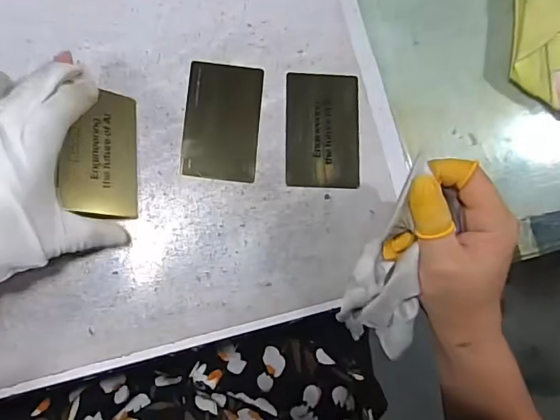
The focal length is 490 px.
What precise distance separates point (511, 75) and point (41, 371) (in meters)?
0.399

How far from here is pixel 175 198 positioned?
0.332 m

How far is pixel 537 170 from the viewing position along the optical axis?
387mm

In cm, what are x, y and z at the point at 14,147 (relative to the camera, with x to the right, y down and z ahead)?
(-14.5, -3.4, 25.2)

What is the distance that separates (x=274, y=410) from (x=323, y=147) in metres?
0.212

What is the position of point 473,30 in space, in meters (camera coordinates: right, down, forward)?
(0.151, -0.143, 0.400)

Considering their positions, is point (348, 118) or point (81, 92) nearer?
point (81, 92)

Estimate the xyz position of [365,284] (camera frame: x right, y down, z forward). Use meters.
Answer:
(0.056, 0.049, 0.337)

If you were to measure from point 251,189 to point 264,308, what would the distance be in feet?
0.269

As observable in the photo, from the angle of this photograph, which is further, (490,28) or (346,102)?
(490,28)

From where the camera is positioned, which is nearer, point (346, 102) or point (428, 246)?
point (428, 246)

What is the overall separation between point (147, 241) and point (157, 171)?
49mm

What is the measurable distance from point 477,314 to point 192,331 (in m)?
0.176

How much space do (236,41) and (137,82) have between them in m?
0.078

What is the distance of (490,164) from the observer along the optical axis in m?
0.386

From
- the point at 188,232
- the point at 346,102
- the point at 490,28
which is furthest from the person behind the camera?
the point at 490,28

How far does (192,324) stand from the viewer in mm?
324

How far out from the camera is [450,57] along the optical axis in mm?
393

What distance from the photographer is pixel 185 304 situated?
1.066 feet

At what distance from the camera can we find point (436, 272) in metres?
0.300

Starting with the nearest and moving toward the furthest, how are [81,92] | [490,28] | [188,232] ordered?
[81,92] → [188,232] → [490,28]

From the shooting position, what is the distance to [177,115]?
341mm

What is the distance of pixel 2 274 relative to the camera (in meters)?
0.258
